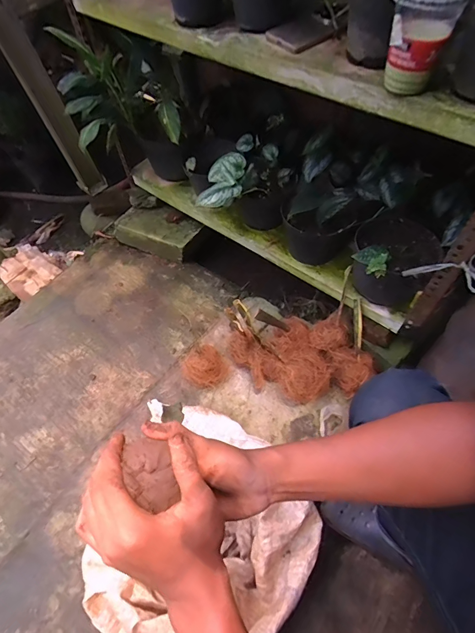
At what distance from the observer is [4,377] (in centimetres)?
99.7

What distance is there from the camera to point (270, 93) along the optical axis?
3.274 feet

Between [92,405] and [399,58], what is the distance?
0.921 meters

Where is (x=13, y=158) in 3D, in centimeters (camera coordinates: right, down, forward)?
(-100.7, -71.4, 161.4)

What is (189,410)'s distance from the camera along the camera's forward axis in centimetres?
84.5

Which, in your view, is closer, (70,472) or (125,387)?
(70,472)

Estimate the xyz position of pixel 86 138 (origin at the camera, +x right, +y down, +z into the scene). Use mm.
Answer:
(-376, -444, 893)

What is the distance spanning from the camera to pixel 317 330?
0.910 metres

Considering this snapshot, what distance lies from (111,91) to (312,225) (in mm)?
610

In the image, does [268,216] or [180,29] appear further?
[268,216]

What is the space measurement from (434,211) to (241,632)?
0.777 meters

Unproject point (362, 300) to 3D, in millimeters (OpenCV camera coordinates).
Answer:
(294, -37, 844)

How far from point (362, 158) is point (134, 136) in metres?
0.650

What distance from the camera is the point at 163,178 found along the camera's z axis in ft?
3.668

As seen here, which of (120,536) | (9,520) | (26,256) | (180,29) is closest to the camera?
(120,536)

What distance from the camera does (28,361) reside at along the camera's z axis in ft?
3.313

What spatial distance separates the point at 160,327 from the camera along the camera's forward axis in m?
1.023

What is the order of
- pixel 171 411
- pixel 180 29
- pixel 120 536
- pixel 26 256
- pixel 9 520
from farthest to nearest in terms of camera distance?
1. pixel 26 256
2. pixel 9 520
3. pixel 180 29
4. pixel 171 411
5. pixel 120 536

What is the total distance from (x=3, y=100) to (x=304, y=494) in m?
1.813

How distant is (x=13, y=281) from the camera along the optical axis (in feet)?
3.794

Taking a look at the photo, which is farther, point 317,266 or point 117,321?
point 117,321

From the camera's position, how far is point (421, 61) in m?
0.434

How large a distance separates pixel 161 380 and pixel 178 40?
0.737m
